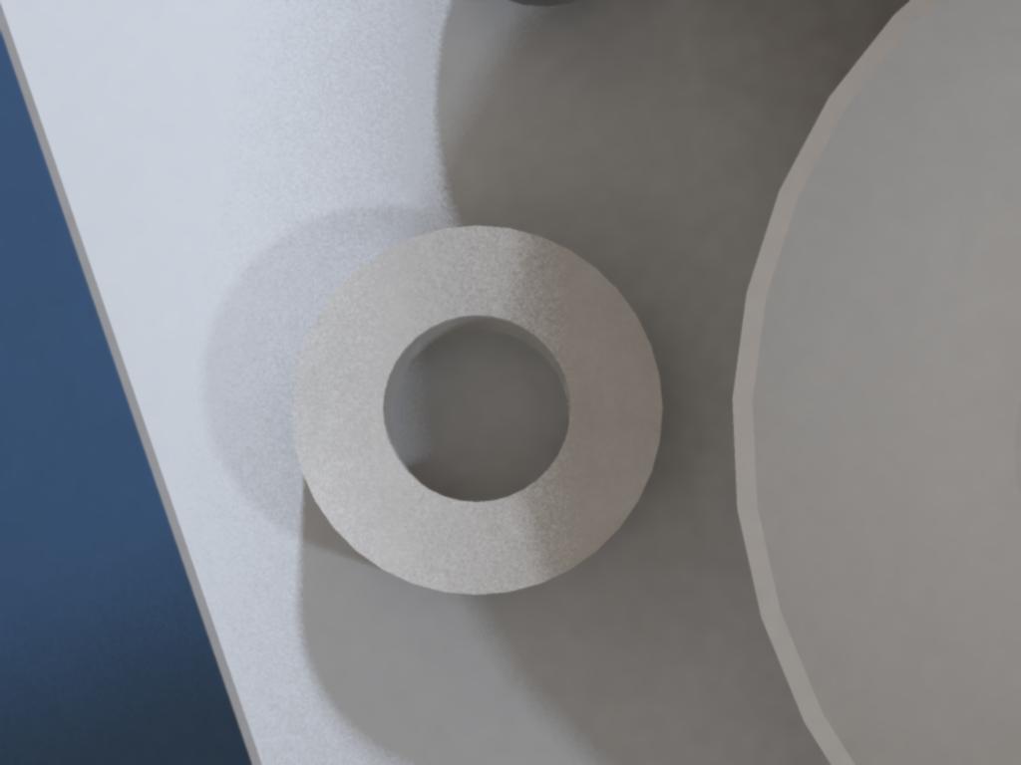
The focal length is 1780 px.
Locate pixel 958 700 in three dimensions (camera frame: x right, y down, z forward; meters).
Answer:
(0.075, 0.053, 0.297)

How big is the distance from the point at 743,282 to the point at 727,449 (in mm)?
31

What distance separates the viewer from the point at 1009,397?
0.316 m

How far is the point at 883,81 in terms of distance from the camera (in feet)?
0.908

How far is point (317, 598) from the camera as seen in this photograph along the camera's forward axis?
1.047ft

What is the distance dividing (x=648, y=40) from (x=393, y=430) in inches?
3.39

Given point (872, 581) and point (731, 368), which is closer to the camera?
point (872, 581)

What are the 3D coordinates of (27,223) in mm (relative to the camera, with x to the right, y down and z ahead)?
(-343, -113, 1263)

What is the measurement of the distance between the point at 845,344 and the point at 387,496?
0.266ft

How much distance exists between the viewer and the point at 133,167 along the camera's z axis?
0.328 meters

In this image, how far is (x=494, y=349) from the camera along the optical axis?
323 millimetres

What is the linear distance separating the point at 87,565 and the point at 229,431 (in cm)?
95.2

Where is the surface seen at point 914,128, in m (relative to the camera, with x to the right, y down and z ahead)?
(0.067, -0.042, 0.293)

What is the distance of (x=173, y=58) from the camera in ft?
1.085

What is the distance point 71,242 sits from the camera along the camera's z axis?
1261mm

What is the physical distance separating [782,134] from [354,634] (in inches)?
4.71

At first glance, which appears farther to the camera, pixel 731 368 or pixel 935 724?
pixel 731 368

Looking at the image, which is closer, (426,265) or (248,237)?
(426,265)

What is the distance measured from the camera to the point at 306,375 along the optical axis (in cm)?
30.4

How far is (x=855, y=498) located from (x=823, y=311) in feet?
0.108

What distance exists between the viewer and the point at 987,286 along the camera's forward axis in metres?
0.316
